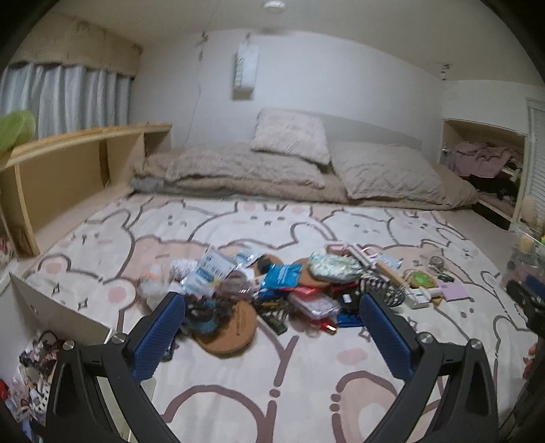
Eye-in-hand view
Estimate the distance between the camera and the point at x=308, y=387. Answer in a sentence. The camera sees the point at x=308, y=387 at a depth of 20.9cm.
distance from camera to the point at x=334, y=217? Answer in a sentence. Seen from the camera, the point at x=334, y=217 lies at a depth of 70.3cm.
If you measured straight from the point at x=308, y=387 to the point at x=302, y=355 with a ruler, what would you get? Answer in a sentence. Measured in 3D, the distance from the point at x=308, y=387 to the point at x=302, y=355 is 5.3cm.
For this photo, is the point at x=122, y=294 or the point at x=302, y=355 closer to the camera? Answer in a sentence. Measured from the camera, the closer of the point at x=122, y=294 and the point at x=302, y=355 is the point at x=302, y=355.
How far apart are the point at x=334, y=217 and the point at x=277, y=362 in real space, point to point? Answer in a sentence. The distance from the point at x=334, y=217 to the point at x=277, y=362 is 55.4cm.
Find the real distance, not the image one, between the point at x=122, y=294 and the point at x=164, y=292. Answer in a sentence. The vector from the point at x=122, y=294 to the point at x=164, y=292 has a length of 12.0cm.
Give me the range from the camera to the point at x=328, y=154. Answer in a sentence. The point at x=328, y=154 appears at a camera distance of 95.9cm.
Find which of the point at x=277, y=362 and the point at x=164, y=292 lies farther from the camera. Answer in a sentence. Comparing the point at x=164, y=292 and the point at x=277, y=362, the more distant object is the point at x=164, y=292.
